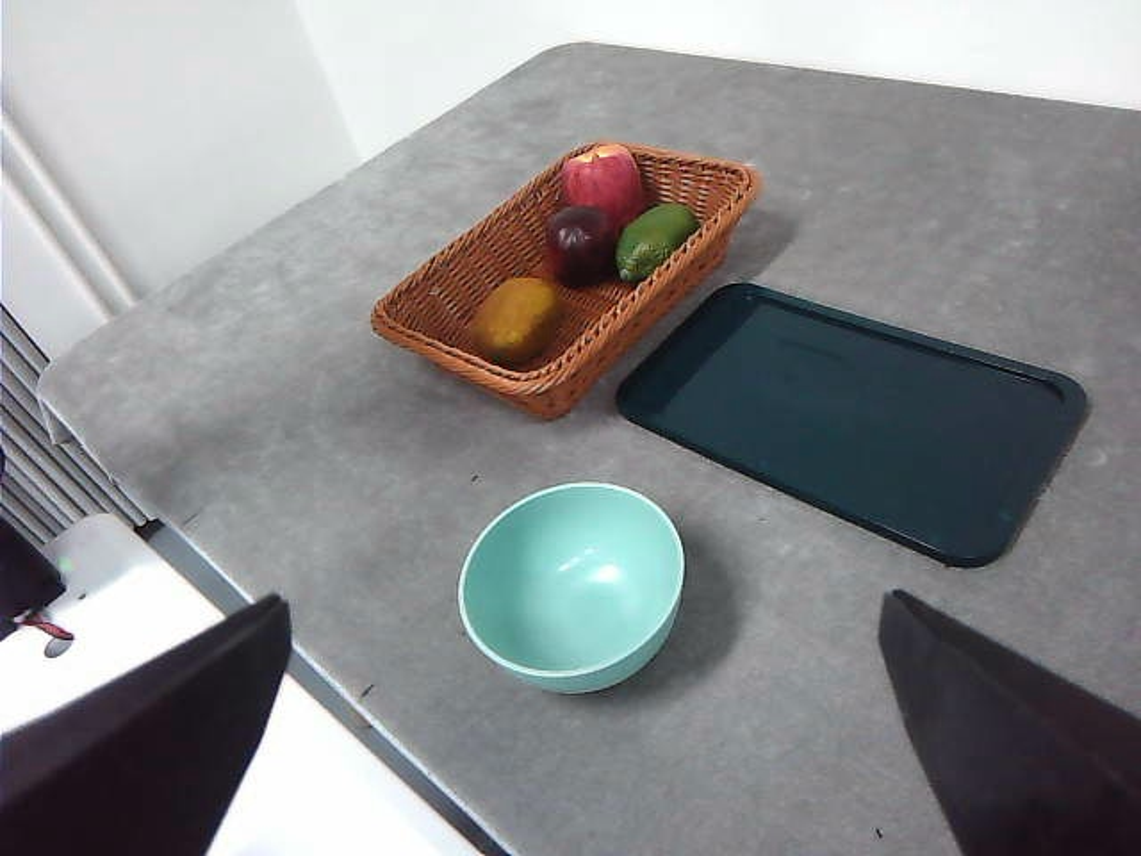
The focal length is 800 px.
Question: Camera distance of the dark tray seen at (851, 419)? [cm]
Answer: 52.0 cm.

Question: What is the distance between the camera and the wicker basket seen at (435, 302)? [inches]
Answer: 25.4 in.

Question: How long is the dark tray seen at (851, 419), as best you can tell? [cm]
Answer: 27.1 cm.

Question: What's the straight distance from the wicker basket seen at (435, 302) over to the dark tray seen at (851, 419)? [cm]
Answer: 33.1 cm.

